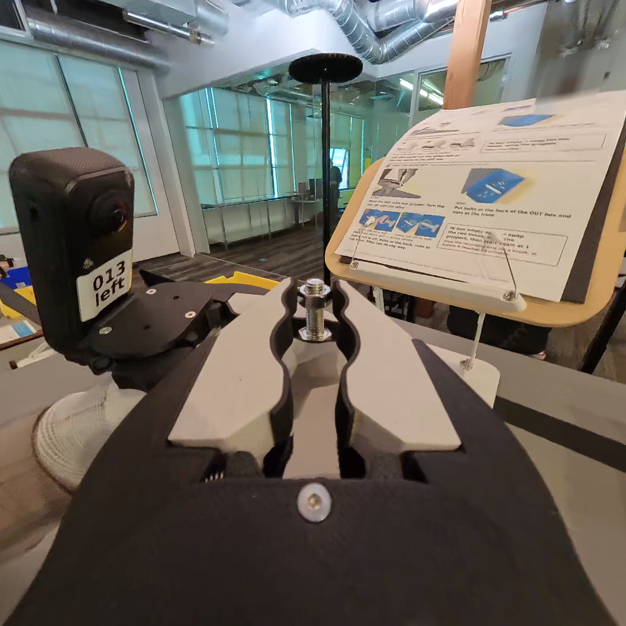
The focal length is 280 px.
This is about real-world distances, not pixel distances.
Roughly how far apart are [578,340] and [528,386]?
286.9 cm

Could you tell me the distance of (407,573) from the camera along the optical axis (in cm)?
4.2

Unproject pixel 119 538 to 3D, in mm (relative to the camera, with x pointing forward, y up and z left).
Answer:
(48, -39, 33)

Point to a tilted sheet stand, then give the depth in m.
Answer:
(484,212), 0.356 m

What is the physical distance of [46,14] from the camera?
9.438 ft

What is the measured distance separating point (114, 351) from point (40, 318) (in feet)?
0.154

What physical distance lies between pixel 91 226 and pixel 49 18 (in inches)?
192.52

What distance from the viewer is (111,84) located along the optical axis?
4011 millimetres

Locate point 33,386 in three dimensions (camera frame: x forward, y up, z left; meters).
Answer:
(0.454, -0.119, 0.453)

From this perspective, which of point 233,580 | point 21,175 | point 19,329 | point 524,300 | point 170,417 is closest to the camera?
point 233,580

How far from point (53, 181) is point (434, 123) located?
0.590 m

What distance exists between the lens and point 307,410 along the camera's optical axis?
15.42 inches

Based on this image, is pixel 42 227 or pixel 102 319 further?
pixel 102 319

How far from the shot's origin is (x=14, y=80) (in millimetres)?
3332

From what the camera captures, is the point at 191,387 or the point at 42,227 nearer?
the point at 191,387

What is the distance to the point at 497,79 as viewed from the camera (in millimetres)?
2888

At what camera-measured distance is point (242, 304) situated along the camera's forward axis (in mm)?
177

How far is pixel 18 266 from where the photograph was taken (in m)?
3.632
